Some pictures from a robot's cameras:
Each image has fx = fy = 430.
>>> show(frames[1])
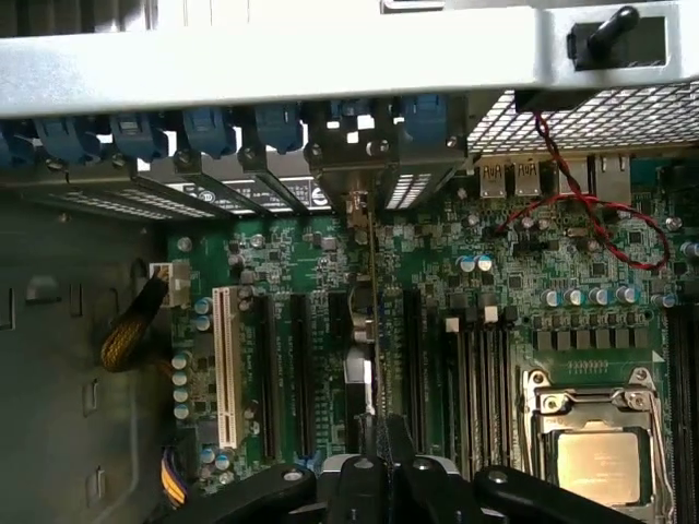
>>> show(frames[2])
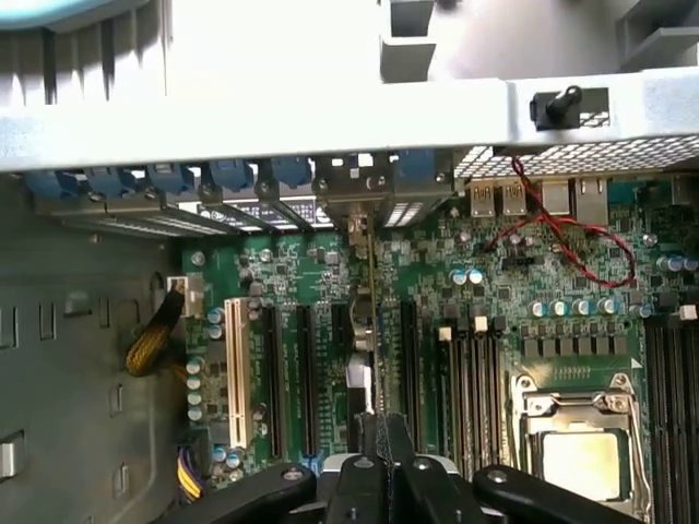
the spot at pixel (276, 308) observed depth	10.0 inches.
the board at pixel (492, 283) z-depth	10.1 inches.
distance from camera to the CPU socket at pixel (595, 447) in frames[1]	9.0 inches.
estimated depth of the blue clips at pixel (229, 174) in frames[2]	5.5 inches.
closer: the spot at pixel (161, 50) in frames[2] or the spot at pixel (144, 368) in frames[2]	The spot at pixel (144, 368) in frames[2].
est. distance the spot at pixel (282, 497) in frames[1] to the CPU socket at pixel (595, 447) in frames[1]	8.1 inches.
